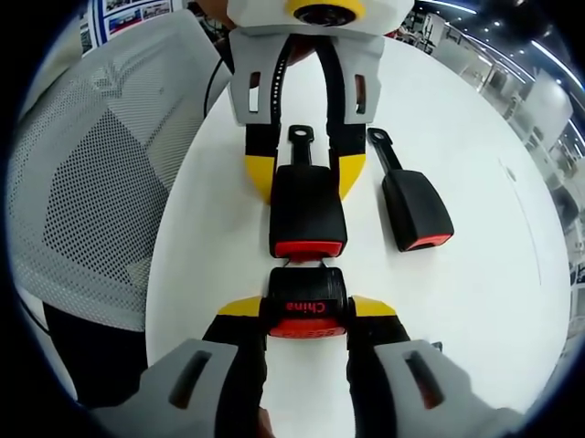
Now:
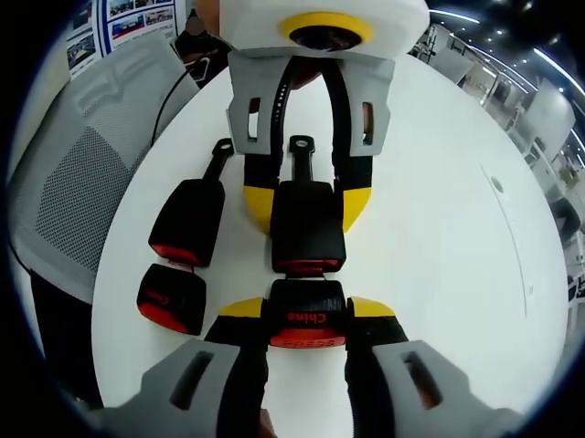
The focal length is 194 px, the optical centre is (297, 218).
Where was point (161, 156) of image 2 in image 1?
[220, 140]
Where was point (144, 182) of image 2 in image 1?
[207, 169]
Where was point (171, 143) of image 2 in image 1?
[228, 126]
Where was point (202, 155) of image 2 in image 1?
hidden
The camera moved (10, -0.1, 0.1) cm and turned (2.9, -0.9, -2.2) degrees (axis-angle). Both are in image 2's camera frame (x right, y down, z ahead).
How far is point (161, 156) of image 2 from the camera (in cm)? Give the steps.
Match in image 1: (220, 140)
Lens distortion: too large to triangulate
Depth ≈ 20.5 cm
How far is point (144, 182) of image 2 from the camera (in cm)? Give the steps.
Match in image 1: (207, 169)
Lens distortion: too large to triangulate
Depth ≈ 18.1 cm
